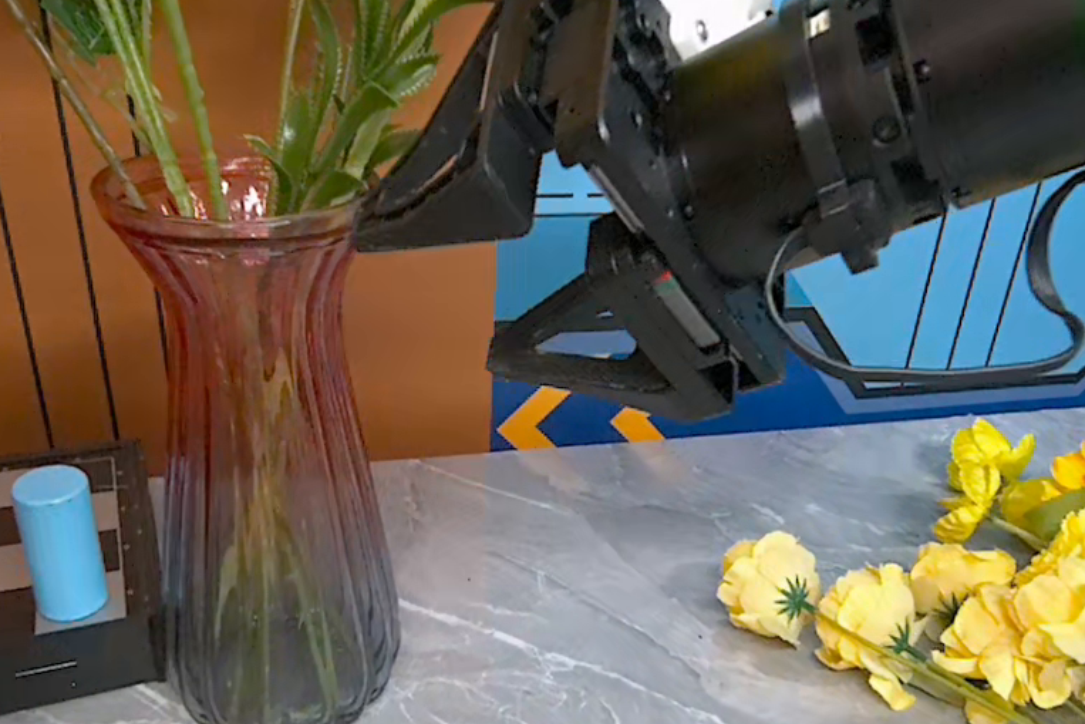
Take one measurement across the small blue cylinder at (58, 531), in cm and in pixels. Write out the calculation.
Actual span ≈ 6.3 cm
Edges: (47, 466), (73, 619)
Span in the image = sqrt((73 - 47)^2 + (619 - 466)^2) = 155 px
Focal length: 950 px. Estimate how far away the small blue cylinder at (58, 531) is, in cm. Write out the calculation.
Distance from the camera = focal length * actual span / span in the image = 950 * 6.3 / 155 = 38.6 cm
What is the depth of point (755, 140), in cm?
22.8
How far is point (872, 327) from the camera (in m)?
0.700
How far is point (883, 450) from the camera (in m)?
0.679
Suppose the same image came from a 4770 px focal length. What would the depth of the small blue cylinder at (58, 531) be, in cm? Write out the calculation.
Distance from the camera = focal length * actual span / span in the image = 4770 * 6.3 / 155 = 193.9 cm
